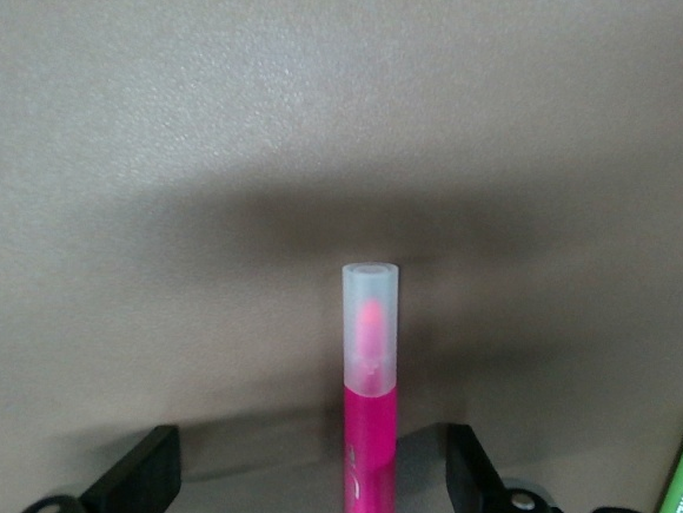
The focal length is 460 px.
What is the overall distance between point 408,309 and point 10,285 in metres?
0.108

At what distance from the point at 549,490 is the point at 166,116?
0.157 meters

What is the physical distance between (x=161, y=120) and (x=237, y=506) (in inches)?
4.47

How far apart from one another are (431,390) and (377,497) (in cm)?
3.5

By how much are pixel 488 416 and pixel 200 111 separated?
0.118 m

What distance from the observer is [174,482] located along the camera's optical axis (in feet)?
0.456

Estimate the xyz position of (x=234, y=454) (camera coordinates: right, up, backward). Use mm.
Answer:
(-32, -59, -134)

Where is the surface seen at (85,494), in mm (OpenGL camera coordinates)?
(-61, -57, -107)

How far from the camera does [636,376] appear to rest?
0.445ft

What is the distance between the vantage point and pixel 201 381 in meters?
0.129

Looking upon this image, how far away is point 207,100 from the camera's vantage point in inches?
4.51

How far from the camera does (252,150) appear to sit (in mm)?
118

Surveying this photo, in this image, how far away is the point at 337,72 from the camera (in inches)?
4.53

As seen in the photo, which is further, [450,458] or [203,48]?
[450,458]

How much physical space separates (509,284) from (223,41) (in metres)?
0.099

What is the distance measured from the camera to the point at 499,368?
13.3cm

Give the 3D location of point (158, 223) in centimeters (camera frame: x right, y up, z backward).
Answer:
(-4.8, 0.9, -12.0)

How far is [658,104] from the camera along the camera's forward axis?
12.0 cm

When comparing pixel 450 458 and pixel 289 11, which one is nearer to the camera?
pixel 289 11

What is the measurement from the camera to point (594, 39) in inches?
4.58
